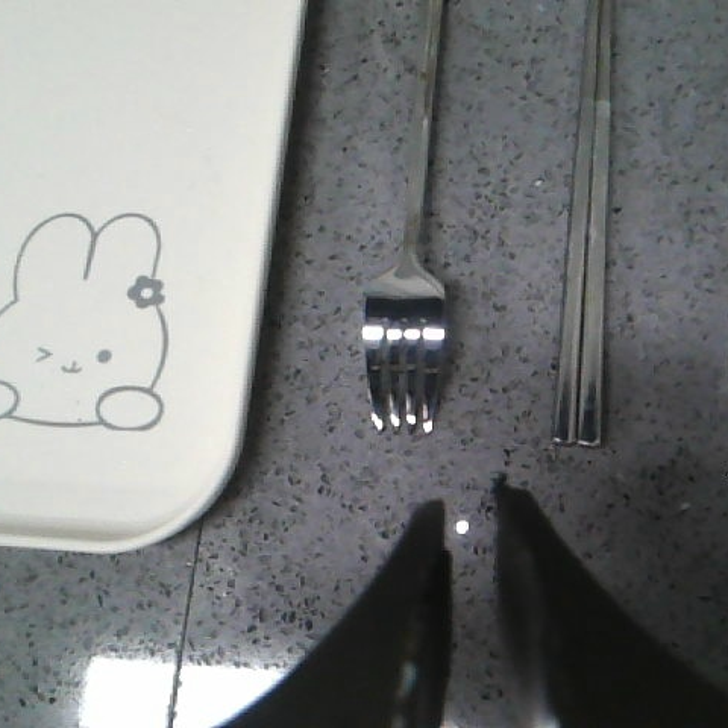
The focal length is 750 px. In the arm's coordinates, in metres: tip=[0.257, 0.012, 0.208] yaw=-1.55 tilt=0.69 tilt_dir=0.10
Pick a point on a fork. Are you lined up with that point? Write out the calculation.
Fork: pixel (402, 332)
Going straight down, the gripper lands at: (501, 573)
Offset right in the picture ≈ -0.026 m
Offset up in the picture ≈ 0.067 m
Picture right, in the arm's axes = (cos(yaw), sin(yaw)) = (cos(-1.55), sin(-1.55)) = (0.021, -1.000)
Picture up, in the arm's axes = (-sin(yaw), cos(yaw)) = (1.000, 0.021)
Move = offset right × picture right + offset up × picture up = -0.026 × (0.021, -1.000) + 0.067 × (1.000, 0.021) = (0.066, 0.027) m
Target = tip + move = (0.257, 0.012) + (0.066, 0.027) = (0.323, 0.039) m
Length of the move = √(0.066² + 0.027²) = 0.071 m
Lined up (within 0.02 m)? 0.071 ≥ 0.02, so no
